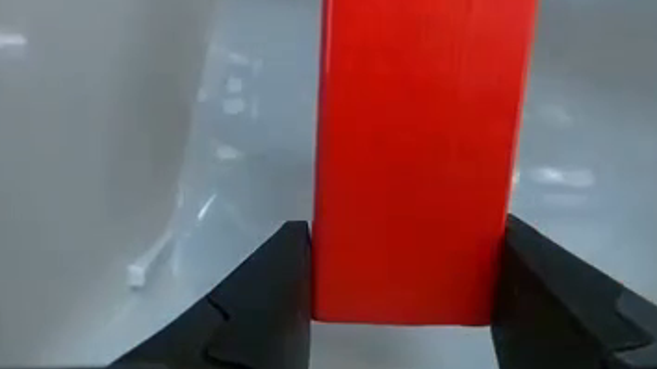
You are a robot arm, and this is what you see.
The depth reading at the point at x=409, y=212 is 4 inches.
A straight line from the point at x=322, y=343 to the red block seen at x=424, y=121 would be 4 inches long.
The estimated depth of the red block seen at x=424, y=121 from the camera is 4 inches.
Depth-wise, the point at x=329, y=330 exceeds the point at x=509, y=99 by 3 inches.
